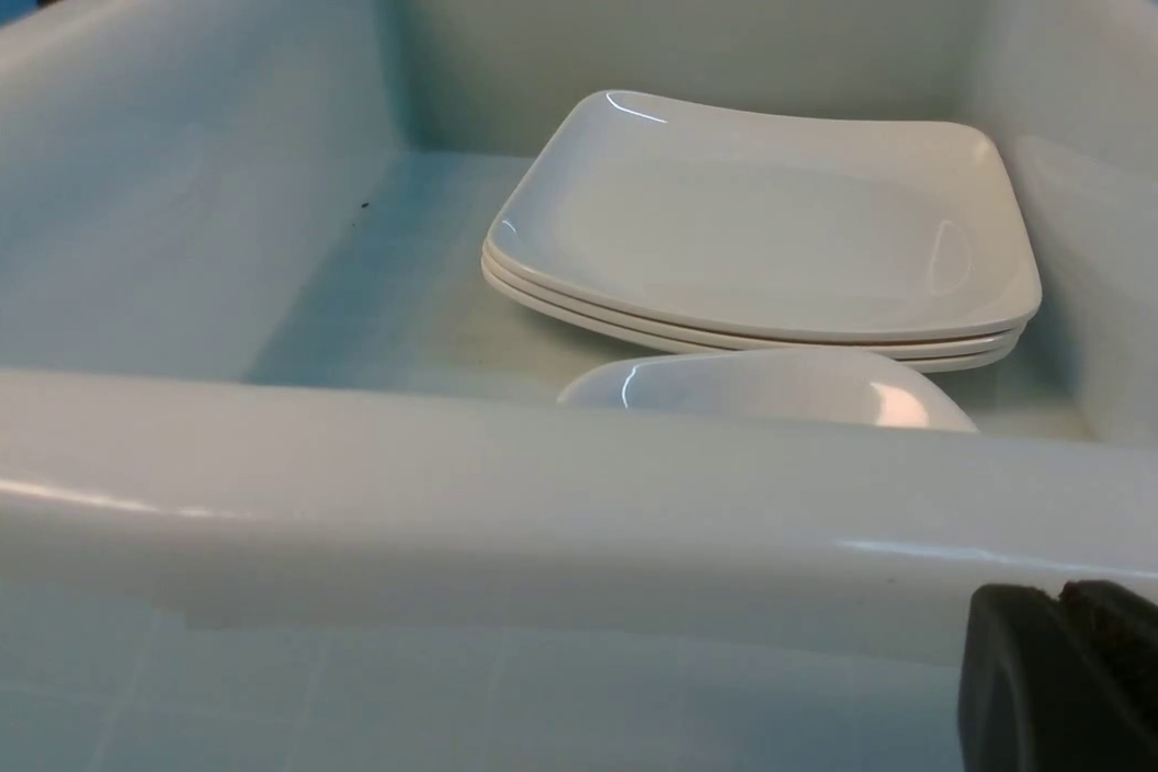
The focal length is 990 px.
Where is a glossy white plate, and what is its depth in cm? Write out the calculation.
Position in the image: (721, 220)
Endpoints: (511, 196), (1029, 246)
Span in the image = sqrt((1029 - 511)**2 + (246 - 196)**2) = 520 px
Real span ~ 23.1 cm
Distance from the camera = focal length * real span / span in the image = 990 * 23.1 / 520 = 44.0 cm
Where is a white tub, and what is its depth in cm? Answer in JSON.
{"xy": [340, 582], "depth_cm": 13.0}
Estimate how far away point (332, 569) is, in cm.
12.9
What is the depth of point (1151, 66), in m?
0.371
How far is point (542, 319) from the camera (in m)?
0.433
